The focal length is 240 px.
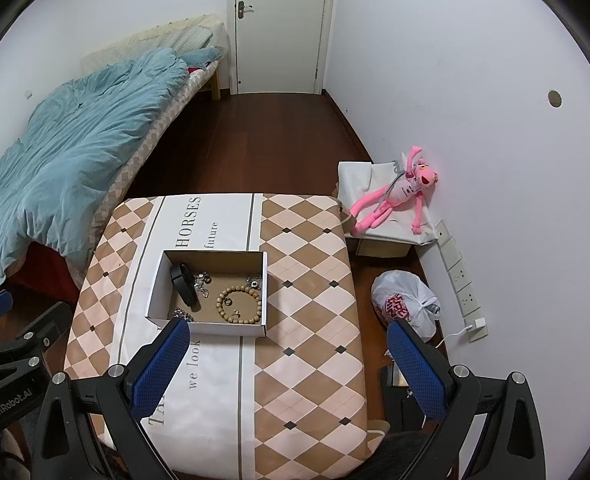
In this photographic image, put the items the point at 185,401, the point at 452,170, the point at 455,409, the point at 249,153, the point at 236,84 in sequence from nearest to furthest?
the point at 455,409 < the point at 185,401 < the point at 452,170 < the point at 249,153 < the point at 236,84

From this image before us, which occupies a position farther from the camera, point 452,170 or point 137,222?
point 452,170

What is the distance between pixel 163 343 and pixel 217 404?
0.970 feet

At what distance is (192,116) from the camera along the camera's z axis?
1751 millimetres

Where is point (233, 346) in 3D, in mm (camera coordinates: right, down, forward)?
(-97, 169, 342)

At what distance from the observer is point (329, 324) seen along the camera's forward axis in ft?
1.24

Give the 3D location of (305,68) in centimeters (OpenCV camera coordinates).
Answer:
(11.4, -170.9, 193.1)

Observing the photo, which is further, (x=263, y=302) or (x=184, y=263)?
(x=184, y=263)

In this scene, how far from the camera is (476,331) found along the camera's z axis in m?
0.55

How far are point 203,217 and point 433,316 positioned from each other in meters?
0.78

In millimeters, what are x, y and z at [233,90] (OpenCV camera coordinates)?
(-612, -1547, 2041)

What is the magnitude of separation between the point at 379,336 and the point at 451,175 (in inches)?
25.17

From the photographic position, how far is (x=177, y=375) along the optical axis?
0.30 m

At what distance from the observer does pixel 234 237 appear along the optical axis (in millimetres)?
470

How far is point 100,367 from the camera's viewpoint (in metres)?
0.27

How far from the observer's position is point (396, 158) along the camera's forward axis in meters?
1.05

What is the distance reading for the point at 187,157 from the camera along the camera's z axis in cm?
136.6

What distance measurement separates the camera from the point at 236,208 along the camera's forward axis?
20.33 inches

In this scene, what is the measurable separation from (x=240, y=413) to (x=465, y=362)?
0.74m

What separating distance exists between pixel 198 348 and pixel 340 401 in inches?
9.52

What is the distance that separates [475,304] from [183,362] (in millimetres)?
797

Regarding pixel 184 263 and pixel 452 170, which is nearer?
pixel 184 263

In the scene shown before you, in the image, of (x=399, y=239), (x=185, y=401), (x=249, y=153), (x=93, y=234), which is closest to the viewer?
(x=185, y=401)
